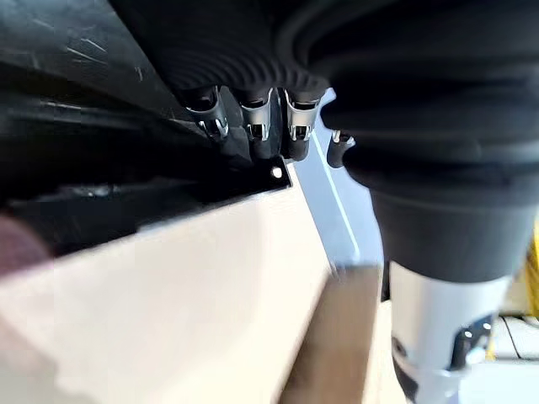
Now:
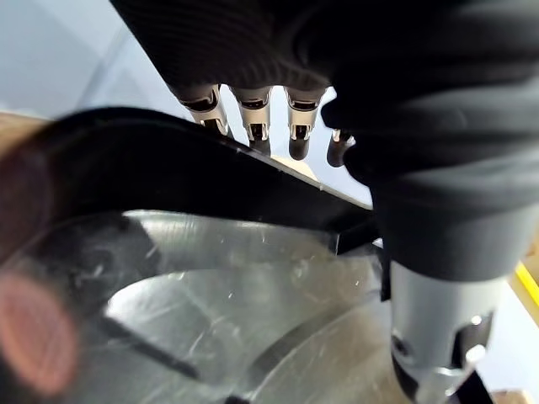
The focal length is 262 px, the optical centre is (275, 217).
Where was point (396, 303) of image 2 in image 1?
on the gripper
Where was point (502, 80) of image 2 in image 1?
on the gripper
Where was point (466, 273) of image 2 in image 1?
on the gripper
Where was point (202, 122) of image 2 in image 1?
on the gripper
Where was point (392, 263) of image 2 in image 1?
on the gripper
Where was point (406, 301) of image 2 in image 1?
on the gripper
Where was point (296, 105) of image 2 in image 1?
on the gripper
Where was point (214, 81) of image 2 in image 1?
on the gripper
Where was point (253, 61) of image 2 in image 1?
on the gripper
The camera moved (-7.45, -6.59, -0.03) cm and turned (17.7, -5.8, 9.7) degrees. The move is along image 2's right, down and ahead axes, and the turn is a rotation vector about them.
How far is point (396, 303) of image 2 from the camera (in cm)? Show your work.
In image 1: it moves with the camera, so can't triangulate
Estimated depth ≈ 7.5 cm
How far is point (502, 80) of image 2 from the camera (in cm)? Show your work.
In image 1: it moves with the camera, so can't triangulate
Estimated depth ≈ 4.3 cm
